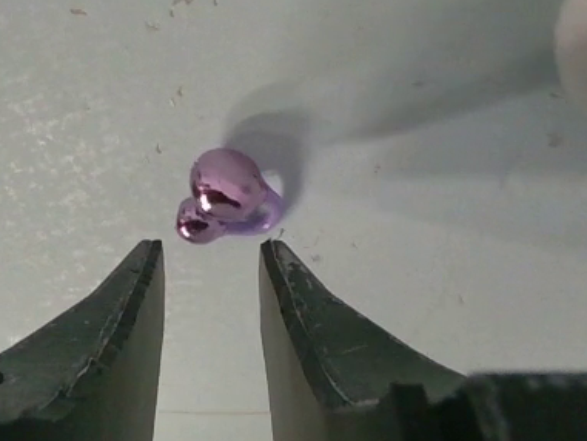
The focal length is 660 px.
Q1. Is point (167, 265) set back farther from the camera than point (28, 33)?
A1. yes

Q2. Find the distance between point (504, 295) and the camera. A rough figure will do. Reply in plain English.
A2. The range from the camera to point (504, 295) is 17cm.

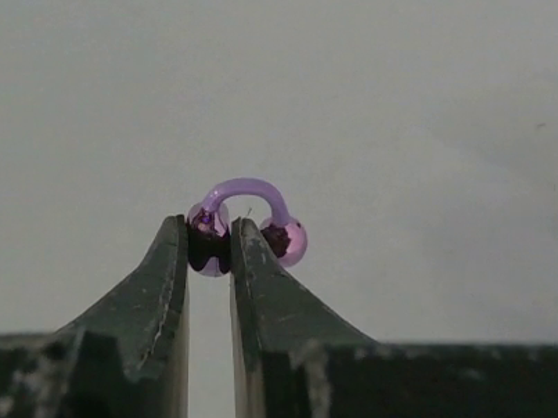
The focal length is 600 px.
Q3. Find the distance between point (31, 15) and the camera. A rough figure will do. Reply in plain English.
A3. The range from the camera to point (31, 15) is 21cm.

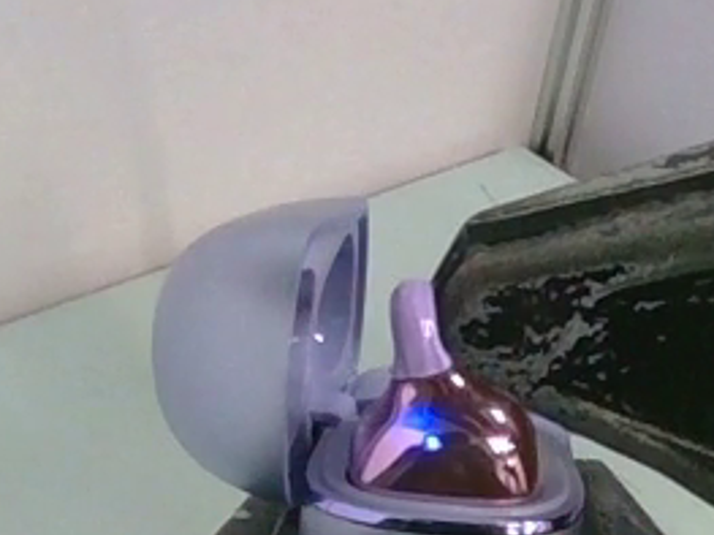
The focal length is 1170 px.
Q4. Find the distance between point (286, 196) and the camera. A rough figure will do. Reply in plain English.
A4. The range from the camera to point (286, 196) is 84cm.

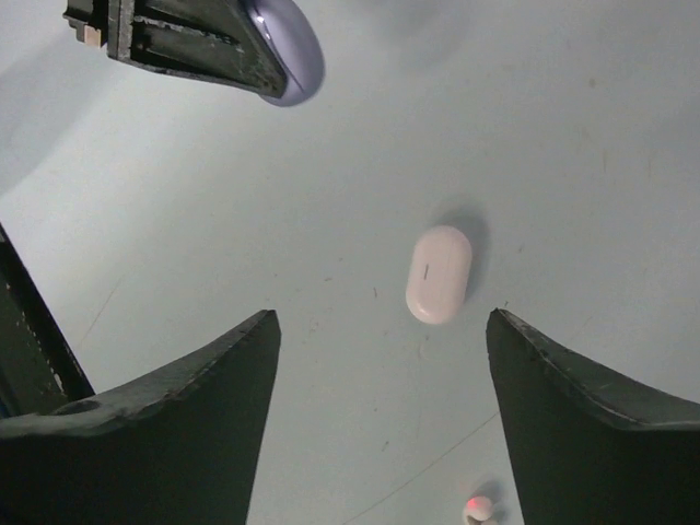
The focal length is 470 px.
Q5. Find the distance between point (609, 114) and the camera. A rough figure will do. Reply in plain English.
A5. The range from the camera to point (609, 114) is 31cm.

